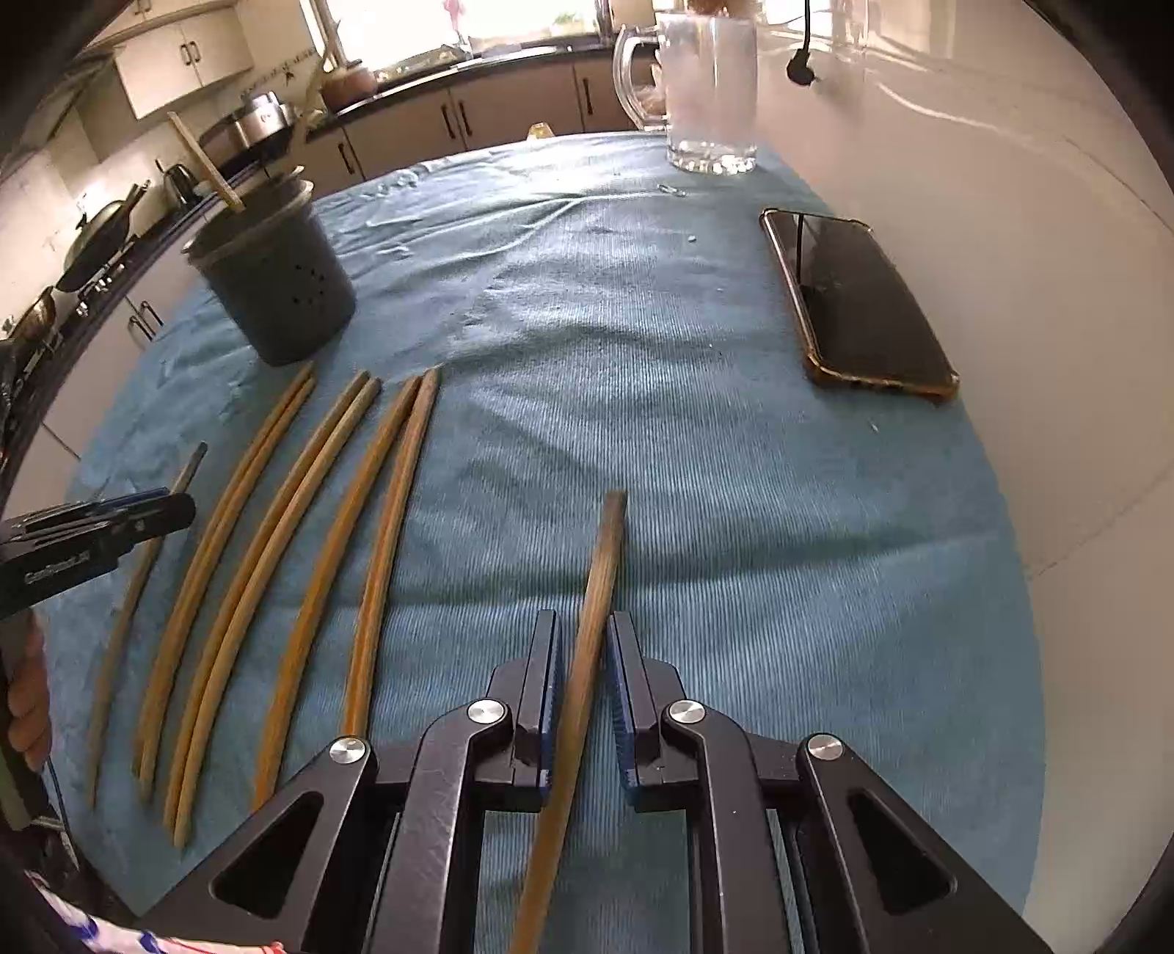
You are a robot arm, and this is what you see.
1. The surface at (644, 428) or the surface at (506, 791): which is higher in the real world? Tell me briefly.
The one that's higher is the surface at (506, 791).
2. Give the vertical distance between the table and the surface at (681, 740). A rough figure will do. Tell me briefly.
Measured up from the table, the surface at (681, 740) is at 0.04m.
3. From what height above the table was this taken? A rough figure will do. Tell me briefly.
The lens's height over the table is 0.13m.
